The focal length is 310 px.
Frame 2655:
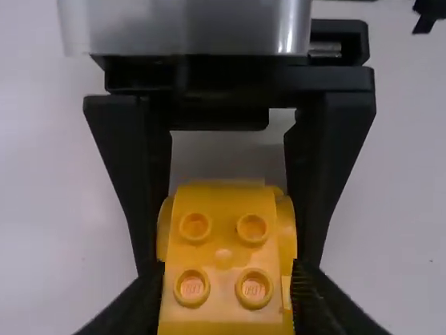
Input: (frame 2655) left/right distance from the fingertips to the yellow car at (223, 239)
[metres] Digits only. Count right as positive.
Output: -0.002
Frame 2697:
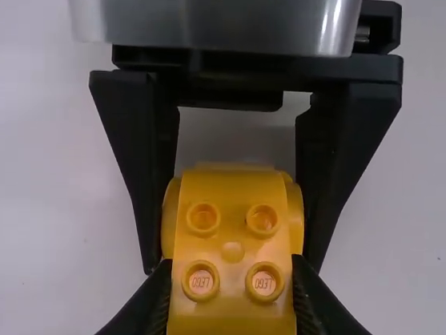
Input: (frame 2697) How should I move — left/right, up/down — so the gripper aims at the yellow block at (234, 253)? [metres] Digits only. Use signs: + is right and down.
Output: 0.001, -0.013
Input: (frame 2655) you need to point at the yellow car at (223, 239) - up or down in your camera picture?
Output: up
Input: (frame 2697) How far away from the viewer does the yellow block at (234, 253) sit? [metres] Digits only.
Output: 0.086
